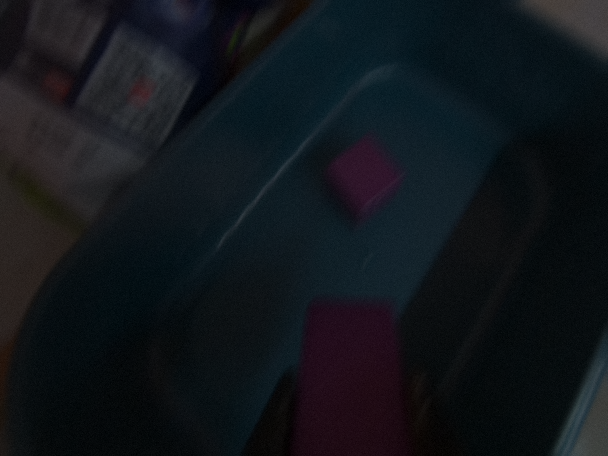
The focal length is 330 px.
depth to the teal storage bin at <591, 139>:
5.4 inches.
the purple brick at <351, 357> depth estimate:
3.5 inches.
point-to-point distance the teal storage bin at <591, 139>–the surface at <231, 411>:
8.2 inches.
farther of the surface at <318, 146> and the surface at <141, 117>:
The surface at <318, 146>.
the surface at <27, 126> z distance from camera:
5.3 inches.
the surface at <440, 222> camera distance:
7.0 inches.
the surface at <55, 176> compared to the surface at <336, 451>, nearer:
The surface at <336, 451>.
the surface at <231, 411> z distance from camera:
6.6 inches.
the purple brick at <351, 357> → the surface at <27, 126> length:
5.6 inches.
